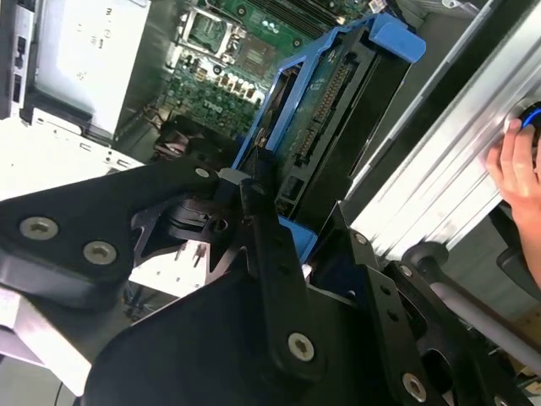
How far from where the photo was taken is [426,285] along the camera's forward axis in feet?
0.38

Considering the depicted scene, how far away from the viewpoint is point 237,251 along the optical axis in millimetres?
97

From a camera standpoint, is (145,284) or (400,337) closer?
(400,337)

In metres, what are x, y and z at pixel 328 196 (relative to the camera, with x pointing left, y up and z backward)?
(-0.022, 0.002, -0.124)

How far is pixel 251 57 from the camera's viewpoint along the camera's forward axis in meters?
0.41

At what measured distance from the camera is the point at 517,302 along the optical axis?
1.92 meters

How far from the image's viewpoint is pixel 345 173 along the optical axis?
123 millimetres

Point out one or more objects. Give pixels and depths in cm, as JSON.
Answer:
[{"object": "disk", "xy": [325, 111], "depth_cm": 12.0}]

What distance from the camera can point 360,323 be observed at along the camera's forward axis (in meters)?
0.09

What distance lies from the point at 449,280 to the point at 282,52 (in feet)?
1.46

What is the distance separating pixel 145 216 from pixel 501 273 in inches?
86.17

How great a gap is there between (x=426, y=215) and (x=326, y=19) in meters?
0.35

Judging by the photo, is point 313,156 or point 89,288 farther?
point 313,156

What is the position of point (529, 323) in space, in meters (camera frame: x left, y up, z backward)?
(-1.509, -0.707, -1.919)

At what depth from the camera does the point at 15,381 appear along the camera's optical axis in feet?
4.57

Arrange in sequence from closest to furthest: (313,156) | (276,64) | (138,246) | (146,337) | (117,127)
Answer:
(146,337) < (138,246) < (313,156) < (117,127) < (276,64)

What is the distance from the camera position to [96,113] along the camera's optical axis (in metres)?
0.32

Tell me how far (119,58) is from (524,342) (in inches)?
26.47
